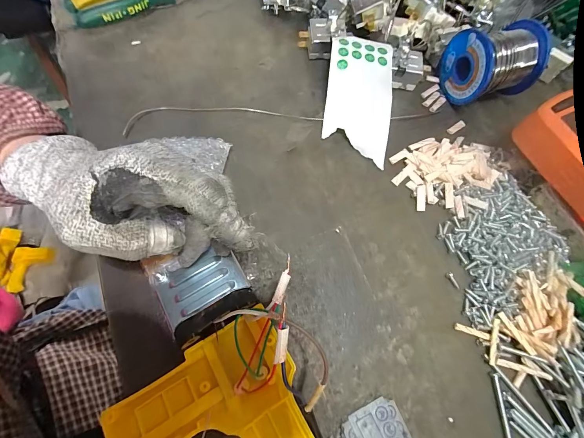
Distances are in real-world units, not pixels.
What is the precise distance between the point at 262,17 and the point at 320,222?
0.830 feet

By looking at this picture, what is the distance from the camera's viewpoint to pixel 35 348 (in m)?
0.316

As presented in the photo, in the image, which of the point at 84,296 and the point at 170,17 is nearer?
the point at 170,17

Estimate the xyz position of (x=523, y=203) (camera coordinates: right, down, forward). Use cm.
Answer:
(20.1, -1.4, 24.8)

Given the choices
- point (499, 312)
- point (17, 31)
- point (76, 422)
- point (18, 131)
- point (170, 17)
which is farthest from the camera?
point (17, 31)

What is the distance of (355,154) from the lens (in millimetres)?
276

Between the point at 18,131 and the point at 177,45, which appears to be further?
the point at 177,45

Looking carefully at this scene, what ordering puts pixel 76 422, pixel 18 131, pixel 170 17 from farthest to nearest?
pixel 170 17 > pixel 76 422 > pixel 18 131

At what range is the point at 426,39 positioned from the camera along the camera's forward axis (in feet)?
1.000

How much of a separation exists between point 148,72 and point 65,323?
307mm

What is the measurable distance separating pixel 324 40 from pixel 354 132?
10.1 centimetres

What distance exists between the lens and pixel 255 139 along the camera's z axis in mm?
274

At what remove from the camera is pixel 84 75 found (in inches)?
11.64

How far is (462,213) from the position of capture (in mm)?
251

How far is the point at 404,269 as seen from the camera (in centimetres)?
24.1

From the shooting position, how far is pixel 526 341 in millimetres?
212

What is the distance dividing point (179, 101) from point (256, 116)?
7.8 centimetres

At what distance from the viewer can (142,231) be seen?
0.544 ft

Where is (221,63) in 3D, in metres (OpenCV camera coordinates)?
(-0.075, -0.166, 0.304)

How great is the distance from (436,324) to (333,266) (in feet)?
0.303

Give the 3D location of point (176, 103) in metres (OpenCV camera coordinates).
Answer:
(-0.115, -0.114, 0.283)

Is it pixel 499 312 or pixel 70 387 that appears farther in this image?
pixel 70 387

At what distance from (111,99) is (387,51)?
0.905 feet
